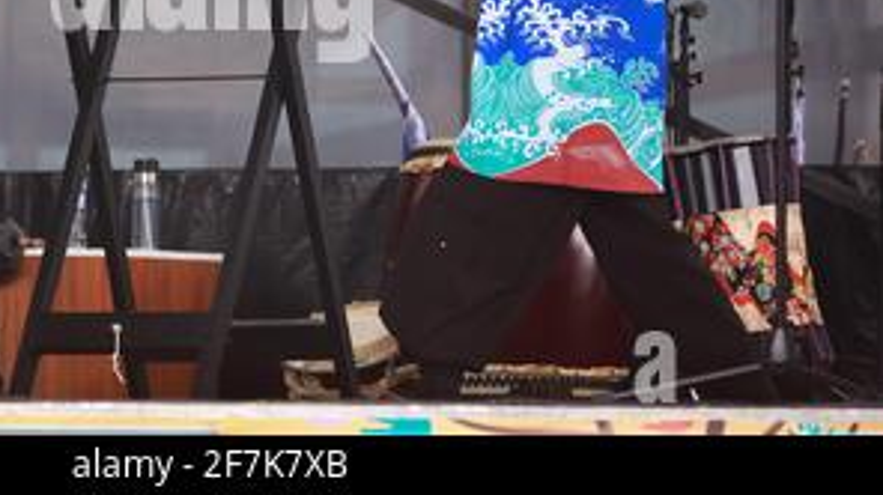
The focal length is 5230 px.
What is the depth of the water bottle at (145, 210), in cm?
1312.1
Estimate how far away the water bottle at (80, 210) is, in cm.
1268.0
